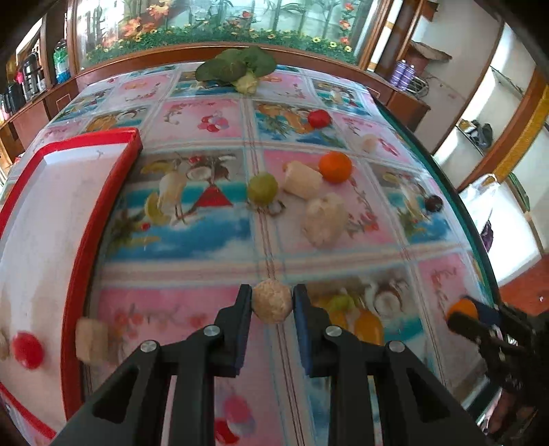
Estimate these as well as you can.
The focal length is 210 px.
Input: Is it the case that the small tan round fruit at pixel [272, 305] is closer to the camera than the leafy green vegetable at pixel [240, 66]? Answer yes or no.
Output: yes
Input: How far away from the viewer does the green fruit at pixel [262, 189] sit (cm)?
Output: 16 cm
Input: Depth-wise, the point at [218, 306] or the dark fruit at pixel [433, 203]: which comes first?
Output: the point at [218, 306]
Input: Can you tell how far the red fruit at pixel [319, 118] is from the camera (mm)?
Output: 255 mm
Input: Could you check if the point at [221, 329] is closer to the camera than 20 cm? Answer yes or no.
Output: yes
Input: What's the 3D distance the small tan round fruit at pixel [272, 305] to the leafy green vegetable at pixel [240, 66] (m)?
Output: 0.35 m
